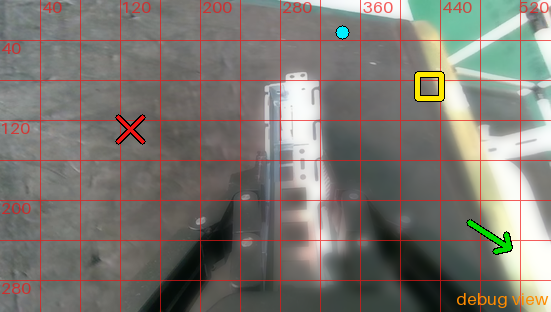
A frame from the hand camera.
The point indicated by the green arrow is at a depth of 27.3 cm.
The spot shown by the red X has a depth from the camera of 16.0 cm.
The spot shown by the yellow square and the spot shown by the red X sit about 27.8 cm from each other.
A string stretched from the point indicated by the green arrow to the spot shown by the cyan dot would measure 26.4 cm.
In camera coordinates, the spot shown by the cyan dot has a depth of 25.8 cm.
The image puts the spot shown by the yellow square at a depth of 28.8 cm.
